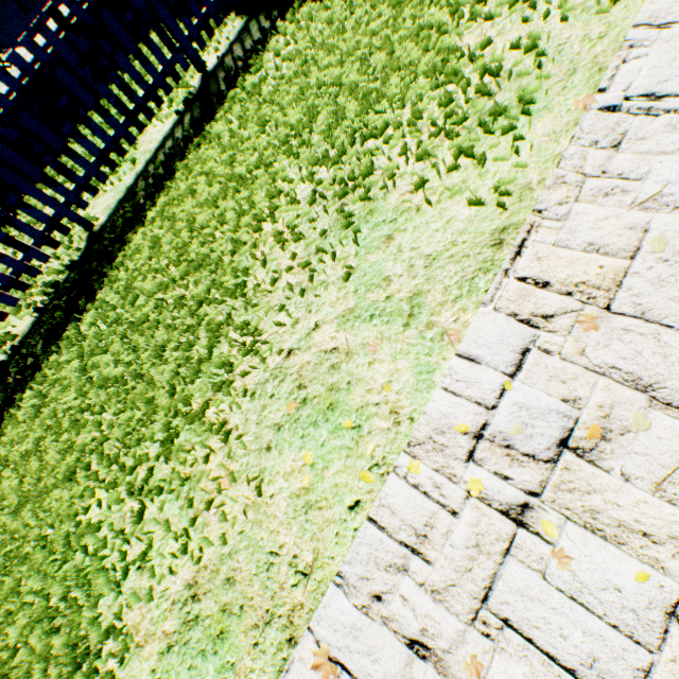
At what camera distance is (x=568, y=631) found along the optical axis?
4.54ft

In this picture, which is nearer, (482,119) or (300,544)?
(300,544)

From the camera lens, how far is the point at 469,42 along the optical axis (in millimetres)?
2863

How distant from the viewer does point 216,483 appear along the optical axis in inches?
89.5

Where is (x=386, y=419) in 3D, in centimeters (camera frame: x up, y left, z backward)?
(-48, -28, -204)

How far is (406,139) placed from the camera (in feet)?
9.07

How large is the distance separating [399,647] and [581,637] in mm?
768

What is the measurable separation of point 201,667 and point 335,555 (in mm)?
1051

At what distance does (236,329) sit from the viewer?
2.75 m

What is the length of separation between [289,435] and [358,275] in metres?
1.23

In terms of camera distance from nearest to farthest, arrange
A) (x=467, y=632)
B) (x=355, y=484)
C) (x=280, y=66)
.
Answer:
(x=467, y=632) < (x=355, y=484) < (x=280, y=66)

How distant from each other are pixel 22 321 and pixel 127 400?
2700 millimetres

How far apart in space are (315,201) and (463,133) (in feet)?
4.09

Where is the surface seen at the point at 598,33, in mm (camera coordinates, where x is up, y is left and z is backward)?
(2155, -1827, -2391)

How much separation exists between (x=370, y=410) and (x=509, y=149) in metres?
2.03

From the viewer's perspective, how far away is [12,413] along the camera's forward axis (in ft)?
11.7

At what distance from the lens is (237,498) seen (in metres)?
2.25

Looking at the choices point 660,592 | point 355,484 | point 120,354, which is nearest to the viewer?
point 660,592

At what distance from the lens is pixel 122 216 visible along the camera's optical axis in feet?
13.6

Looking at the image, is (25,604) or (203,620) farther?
(25,604)

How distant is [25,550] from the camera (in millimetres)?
2768

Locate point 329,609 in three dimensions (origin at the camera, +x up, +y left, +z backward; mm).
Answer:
(-1395, 52, -1754)

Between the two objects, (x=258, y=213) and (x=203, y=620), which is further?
(x=258, y=213)
